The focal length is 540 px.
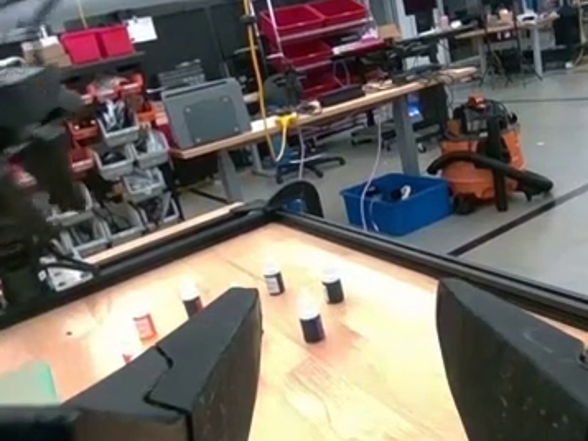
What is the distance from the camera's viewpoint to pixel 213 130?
2.45 m

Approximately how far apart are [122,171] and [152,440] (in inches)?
94.60

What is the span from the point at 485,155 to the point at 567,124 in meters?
1.86

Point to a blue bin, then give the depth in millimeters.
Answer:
(397, 209), 2798 millimeters

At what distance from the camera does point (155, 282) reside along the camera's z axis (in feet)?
2.33

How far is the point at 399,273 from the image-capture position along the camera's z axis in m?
0.56

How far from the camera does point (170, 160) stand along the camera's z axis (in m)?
2.45

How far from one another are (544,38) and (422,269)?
5940 mm

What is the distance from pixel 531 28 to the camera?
17.502 feet

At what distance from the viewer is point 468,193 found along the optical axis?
115.89 inches

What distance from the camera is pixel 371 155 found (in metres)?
4.27

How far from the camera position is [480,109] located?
2.83m

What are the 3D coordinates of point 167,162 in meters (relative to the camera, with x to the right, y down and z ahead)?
(-0.586, -0.271, 2.460)

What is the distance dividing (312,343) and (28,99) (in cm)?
31.1

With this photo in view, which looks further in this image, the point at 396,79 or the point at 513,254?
the point at 396,79

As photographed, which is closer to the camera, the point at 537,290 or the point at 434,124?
the point at 537,290

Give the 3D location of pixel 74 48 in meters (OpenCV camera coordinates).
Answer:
(-0.926, -0.729, 2.229)

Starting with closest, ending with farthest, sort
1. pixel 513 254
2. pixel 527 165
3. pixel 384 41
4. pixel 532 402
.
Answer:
pixel 532 402 < pixel 513 254 < pixel 527 165 < pixel 384 41
